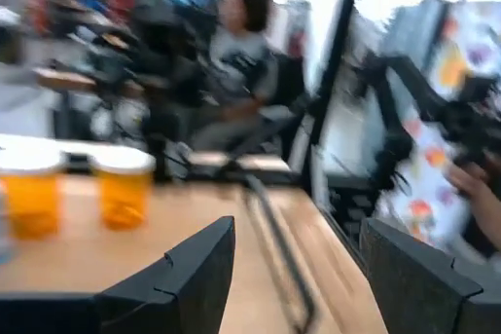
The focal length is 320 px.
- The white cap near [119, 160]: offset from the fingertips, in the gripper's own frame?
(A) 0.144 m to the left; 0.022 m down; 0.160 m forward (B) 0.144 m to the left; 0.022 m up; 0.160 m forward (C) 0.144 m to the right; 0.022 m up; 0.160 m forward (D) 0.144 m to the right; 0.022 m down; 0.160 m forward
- A
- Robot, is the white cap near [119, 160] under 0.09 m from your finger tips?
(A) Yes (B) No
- B
